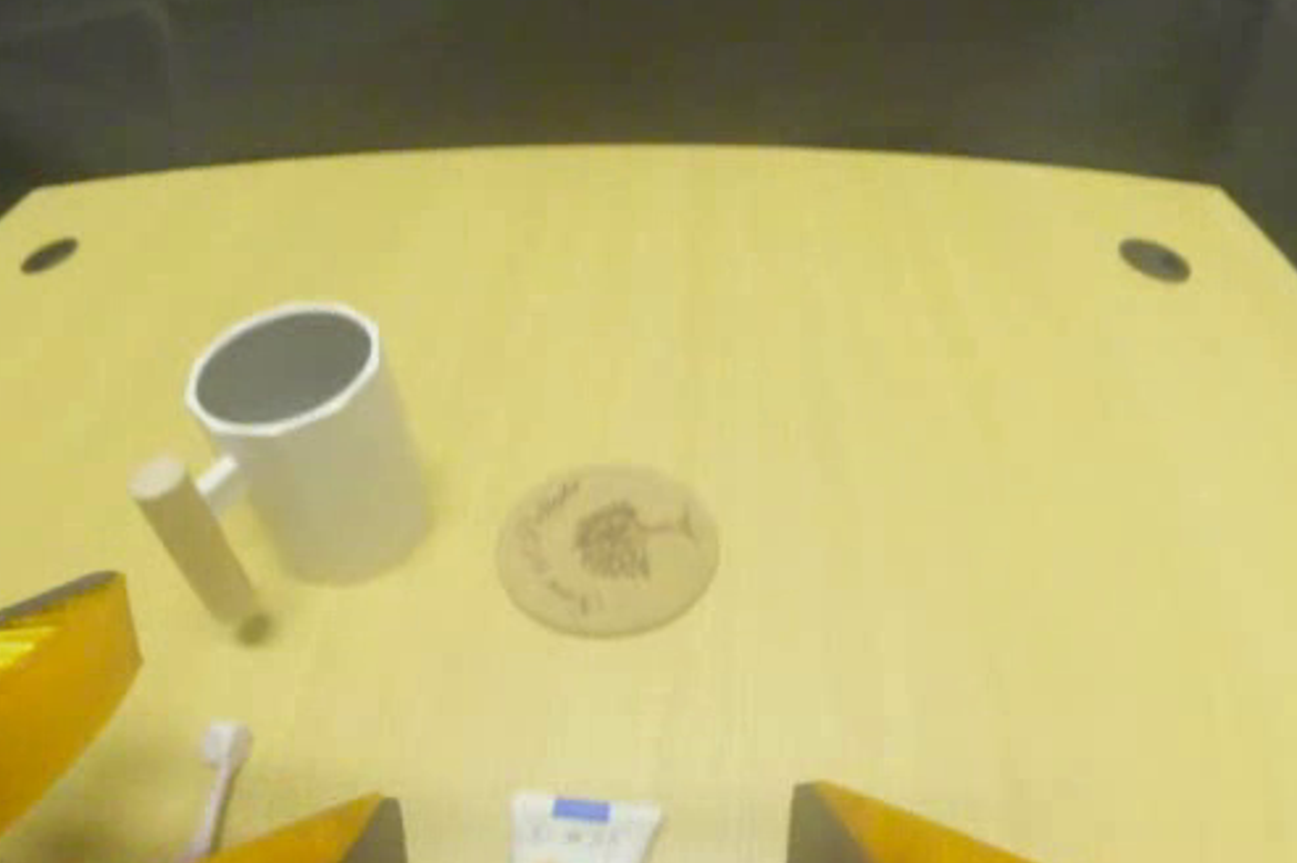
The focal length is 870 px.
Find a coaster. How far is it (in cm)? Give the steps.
Location: (606, 540)
Opposite edges: (498, 551), (716, 551)
Size in the image = 716 - 498 = 218 px
True size ~ 8.8 cm
Distance from the camera = focal length * true size / size in the image = 870 * 8.8 / 218 = 35.1 cm
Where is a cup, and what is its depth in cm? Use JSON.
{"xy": [290, 390], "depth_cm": 33.2}
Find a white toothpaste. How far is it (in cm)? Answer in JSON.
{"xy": [572, 838], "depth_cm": 25.4}
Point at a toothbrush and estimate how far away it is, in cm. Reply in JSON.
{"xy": [222, 732], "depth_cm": 28.9}
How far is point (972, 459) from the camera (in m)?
0.370
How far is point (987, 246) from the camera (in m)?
0.501
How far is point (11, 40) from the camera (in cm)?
63.3
